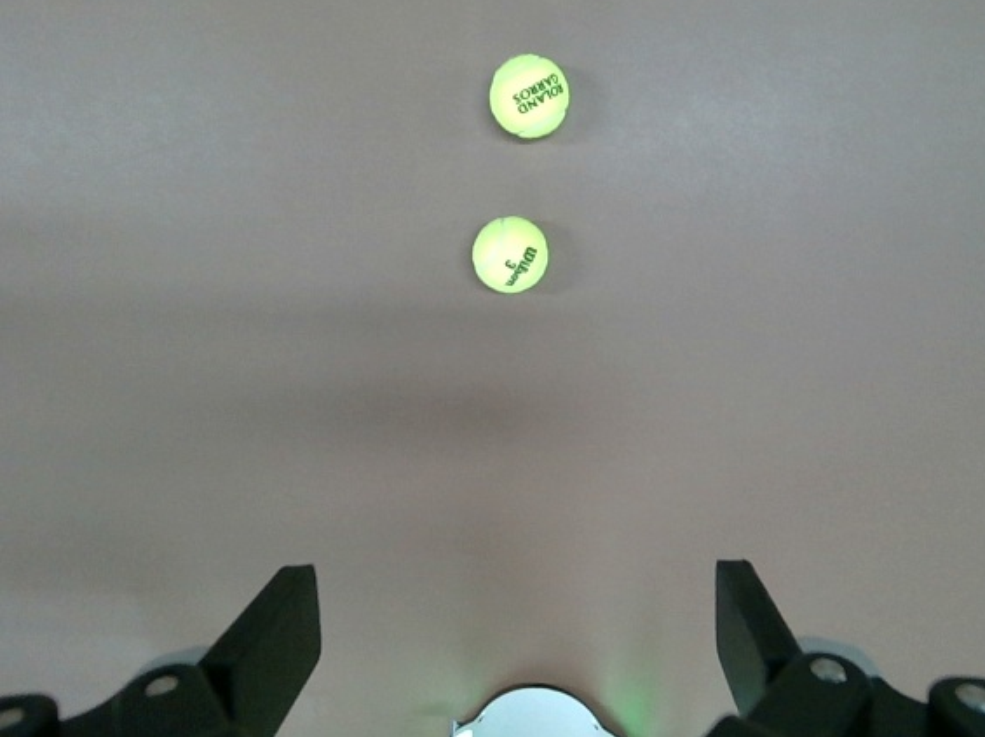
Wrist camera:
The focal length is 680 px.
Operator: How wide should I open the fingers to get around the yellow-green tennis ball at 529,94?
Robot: around 6.7cm
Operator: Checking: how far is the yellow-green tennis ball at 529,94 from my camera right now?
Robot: around 55.4cm
